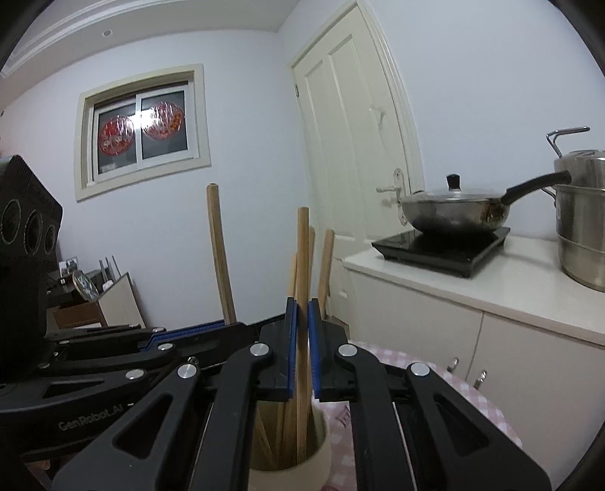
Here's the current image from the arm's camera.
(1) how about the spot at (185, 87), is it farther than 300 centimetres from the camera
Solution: No
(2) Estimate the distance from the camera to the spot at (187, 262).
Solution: 139 centimetres
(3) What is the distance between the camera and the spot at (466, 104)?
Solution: 54 centimetres
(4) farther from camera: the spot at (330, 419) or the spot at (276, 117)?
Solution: The spot at (276, 117)
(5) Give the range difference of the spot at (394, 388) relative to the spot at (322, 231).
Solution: -157 centimetres
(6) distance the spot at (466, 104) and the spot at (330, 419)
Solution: 92 centimetres
